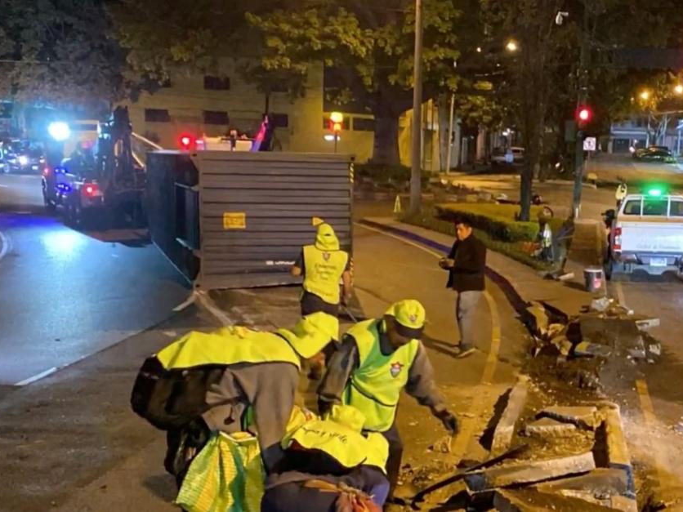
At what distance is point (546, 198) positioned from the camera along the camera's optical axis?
4221cm

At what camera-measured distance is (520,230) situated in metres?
22.5

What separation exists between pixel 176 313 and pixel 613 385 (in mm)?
6187

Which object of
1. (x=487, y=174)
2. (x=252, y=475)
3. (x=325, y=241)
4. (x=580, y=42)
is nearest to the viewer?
(x=252, y=475)

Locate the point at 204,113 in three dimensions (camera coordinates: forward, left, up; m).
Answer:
(51.15, 7.56, 7.85)

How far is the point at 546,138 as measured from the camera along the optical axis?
84.6ft

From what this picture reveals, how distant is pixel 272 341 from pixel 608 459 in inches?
150

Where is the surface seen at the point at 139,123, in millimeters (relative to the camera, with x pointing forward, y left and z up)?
(50536, 11027, 7219)

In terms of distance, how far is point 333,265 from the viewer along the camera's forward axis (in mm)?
9033

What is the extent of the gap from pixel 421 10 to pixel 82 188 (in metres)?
11.1

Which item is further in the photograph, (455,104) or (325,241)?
(455,104)

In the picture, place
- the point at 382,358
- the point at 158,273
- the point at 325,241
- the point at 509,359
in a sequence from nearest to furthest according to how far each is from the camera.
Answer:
the point at 382,358 < the point at 325,241 < the point at 509,359 < the point at 158,273

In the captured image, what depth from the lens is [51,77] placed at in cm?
4495

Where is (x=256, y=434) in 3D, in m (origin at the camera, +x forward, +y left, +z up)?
(3.96, 0.36, -0.77)

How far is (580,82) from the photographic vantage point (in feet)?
97.6

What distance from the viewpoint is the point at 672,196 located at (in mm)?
19436

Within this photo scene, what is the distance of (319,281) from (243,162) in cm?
627

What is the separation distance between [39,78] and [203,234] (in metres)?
33.6

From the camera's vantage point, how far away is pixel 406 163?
60518 mm

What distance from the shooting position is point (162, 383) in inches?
153

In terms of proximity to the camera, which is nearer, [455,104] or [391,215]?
[391,215]

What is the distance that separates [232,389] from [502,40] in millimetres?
33763

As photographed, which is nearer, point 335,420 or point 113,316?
point 335,420
